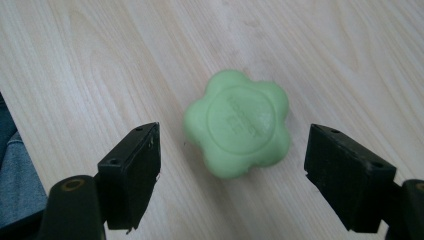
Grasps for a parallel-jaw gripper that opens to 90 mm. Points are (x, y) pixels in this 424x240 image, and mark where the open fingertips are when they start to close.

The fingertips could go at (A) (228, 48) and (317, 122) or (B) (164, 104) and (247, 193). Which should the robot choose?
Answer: B

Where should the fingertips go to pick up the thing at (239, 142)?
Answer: [[194, 77], [273, 178]]

